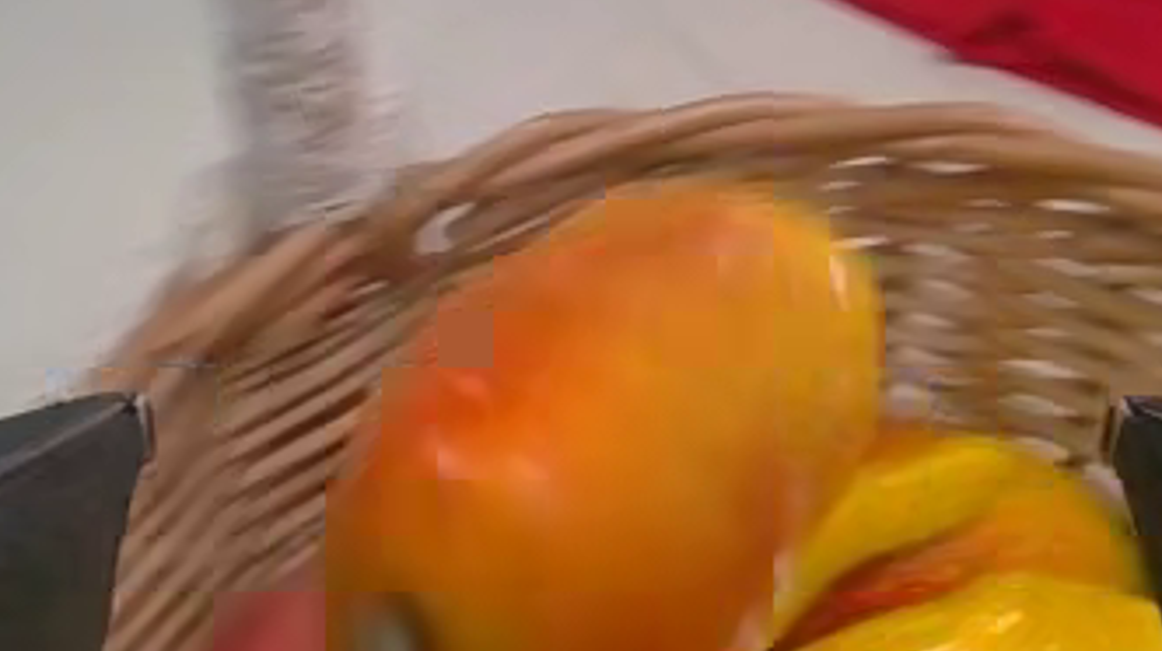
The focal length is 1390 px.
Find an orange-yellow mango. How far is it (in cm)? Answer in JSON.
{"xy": [603, 470], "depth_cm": 11.3}
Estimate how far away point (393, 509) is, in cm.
11.2
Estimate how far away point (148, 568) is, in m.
0.170
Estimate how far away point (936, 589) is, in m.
0.187
